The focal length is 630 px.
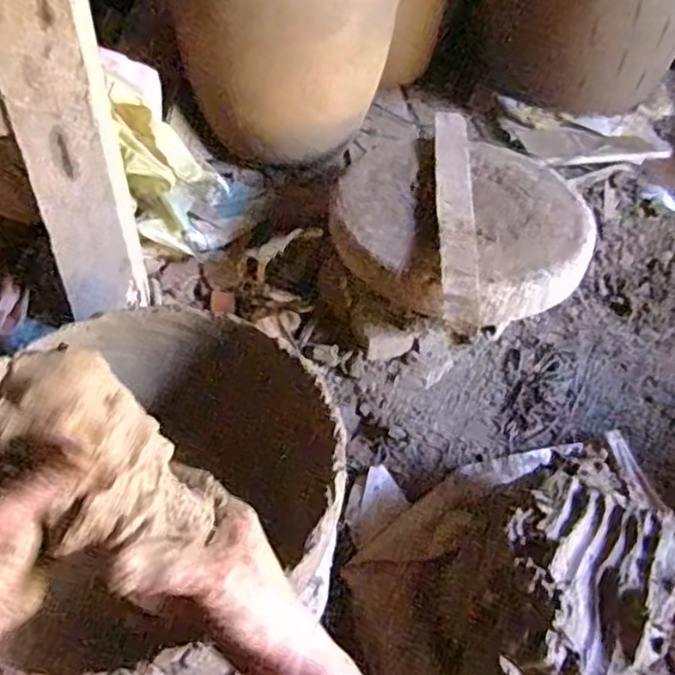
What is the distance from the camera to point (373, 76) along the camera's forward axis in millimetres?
1071

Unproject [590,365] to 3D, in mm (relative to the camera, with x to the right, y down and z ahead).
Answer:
(409, 45, 1012)

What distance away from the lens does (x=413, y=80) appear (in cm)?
138.3

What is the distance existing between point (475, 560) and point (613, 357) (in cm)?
46.4

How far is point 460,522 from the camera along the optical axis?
866mm

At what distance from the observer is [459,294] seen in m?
0.75

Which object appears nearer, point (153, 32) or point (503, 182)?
point (503, 182)

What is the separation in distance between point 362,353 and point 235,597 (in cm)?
63.9

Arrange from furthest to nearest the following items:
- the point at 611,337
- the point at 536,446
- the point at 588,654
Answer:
the point at 611,337 > the point at 536,446 > the point at 588,654

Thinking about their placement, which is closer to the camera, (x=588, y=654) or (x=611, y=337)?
(x=588, y=654)

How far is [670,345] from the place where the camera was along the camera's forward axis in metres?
1.06

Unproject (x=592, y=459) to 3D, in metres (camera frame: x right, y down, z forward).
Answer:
(0.319, 0.153, 0.785)

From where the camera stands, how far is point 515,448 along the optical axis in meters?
0.94

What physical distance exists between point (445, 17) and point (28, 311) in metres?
0.98

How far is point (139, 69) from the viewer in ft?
3.13

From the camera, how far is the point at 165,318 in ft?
2.63

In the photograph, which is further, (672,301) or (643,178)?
(643,178)

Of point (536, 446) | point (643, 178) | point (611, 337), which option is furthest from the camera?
point (643, 178)

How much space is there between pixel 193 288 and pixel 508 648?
2.233 ft

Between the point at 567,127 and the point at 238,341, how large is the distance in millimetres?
829

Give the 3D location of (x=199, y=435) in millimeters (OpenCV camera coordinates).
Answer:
(-170, 122, 774)

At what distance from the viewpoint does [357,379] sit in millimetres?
966

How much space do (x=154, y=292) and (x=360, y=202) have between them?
1.111 ft
